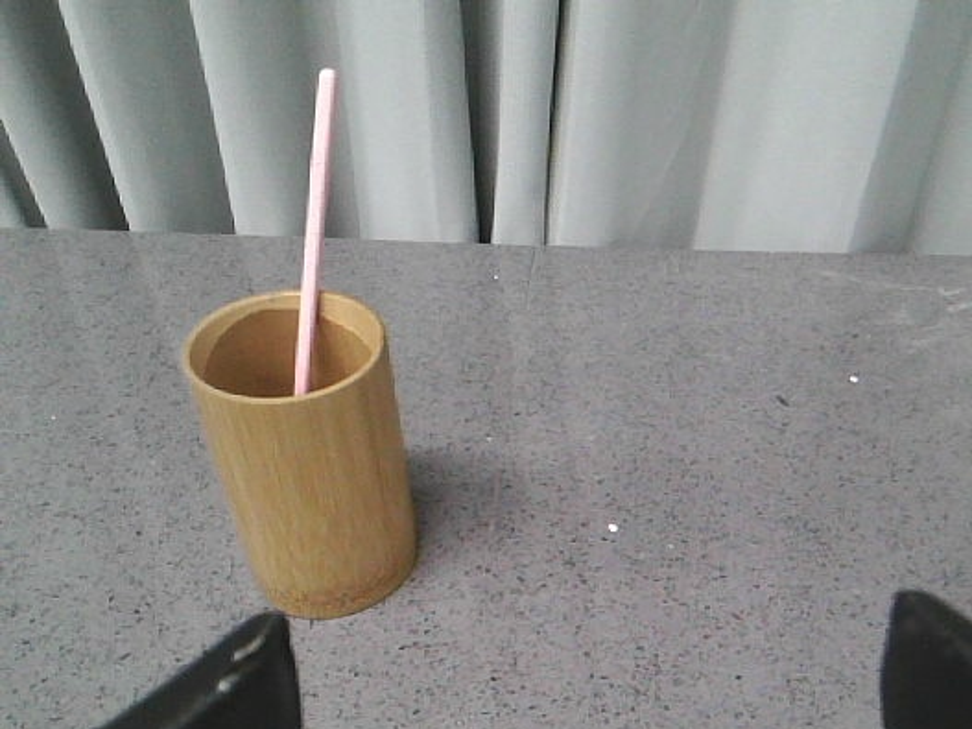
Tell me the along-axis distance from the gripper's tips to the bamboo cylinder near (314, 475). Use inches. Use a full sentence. Along the gripper's pointing direction, the bamboo cylinder near (314, 475) lies ahead of the fingertips by 9.1 in.
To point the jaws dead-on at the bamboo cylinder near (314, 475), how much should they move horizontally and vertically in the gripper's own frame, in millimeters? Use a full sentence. The alignment correction needed for the bamboo cylinder near (314, 475) in the end effector's frame is 112 mm left and 75 mm down.
